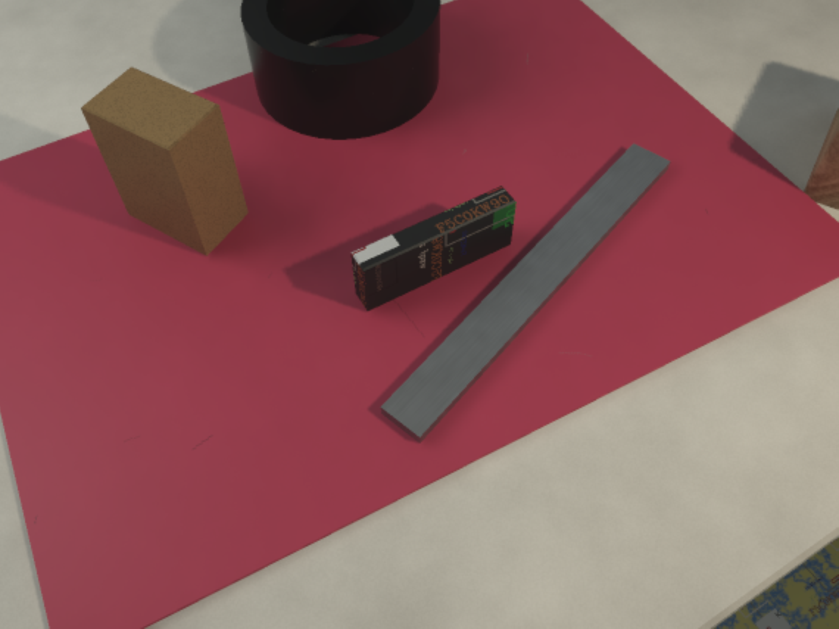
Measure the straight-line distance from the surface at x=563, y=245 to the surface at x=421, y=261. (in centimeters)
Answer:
roughly 6.7 centimeters
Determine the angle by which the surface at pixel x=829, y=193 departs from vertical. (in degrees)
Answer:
roughly 0 deg
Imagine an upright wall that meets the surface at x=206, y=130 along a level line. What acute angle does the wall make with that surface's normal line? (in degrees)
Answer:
roughly 90 deg
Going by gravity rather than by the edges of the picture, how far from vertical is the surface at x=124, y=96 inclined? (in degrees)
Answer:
roughly 90 deg
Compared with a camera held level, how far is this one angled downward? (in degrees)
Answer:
roughly 56 deg
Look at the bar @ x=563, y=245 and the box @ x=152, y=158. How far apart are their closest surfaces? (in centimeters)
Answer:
roughly 11.6 centimeters
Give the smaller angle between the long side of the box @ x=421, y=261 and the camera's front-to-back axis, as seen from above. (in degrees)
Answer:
roughly 61 deg
